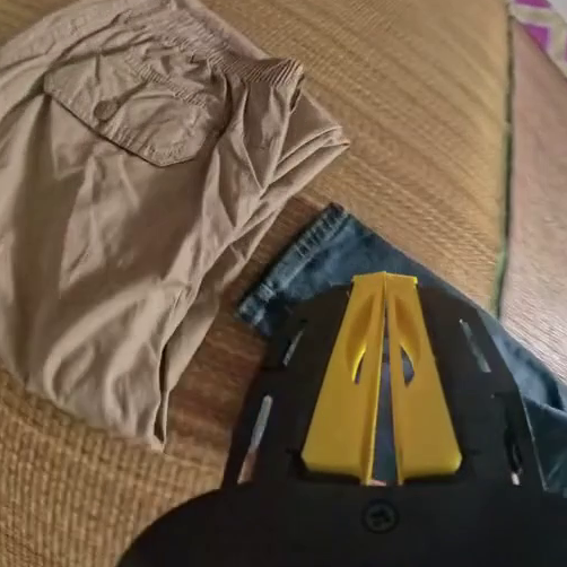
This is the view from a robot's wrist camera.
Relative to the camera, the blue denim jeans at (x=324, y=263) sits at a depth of 0.487 m.
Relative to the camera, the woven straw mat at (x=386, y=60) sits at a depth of 0.668 m.
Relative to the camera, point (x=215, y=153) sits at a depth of 0.407 m.
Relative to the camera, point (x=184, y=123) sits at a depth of 0.399 m.
